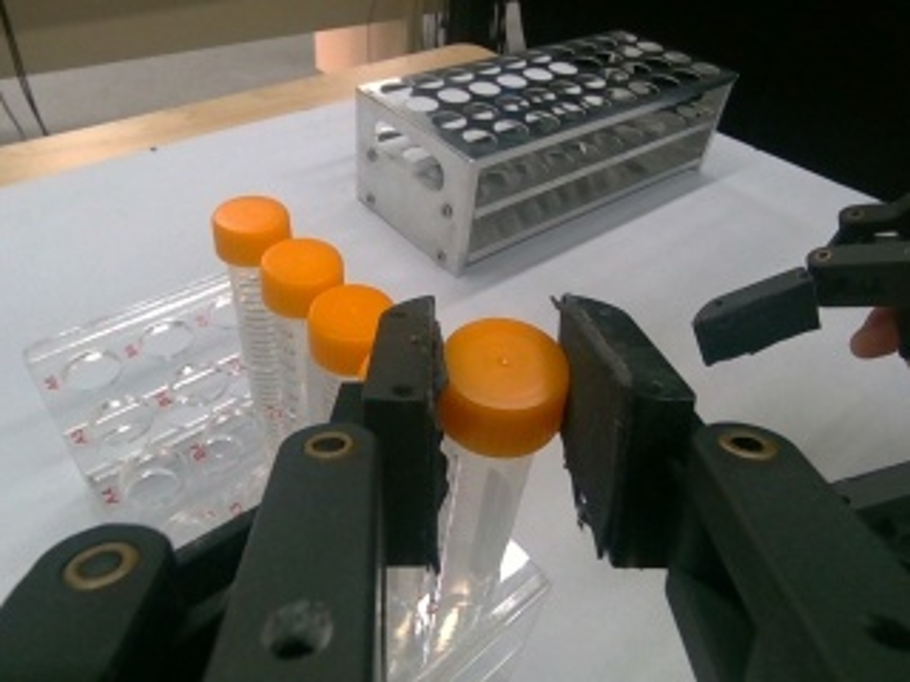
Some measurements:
> In the camera image, the orange-capped tube at (507, 365) is absent from which side of the orange cap at (251, 217): left or right?
A. right B. left
B.
> Pulled directly away from the camera, would the orange-capped tube at (507, 365) lead the way ahead of the orange cap at (251, 217)?
A. yes B. no
B.
> Would turning the camera left reduce the error in centring the orange cap at (251, 217)?
A. yes B. no
A.
> If the orange-capped tube at (507, 365) and the orange cap at (251, 217) were lined up directly in front of the lens without changing how far each is from it, which would be at least partly hidden, the orange-capped tube at (507, 365) or the orange cap at (251, 217)?
A. the orange-capped tube B. the orange cap
B.
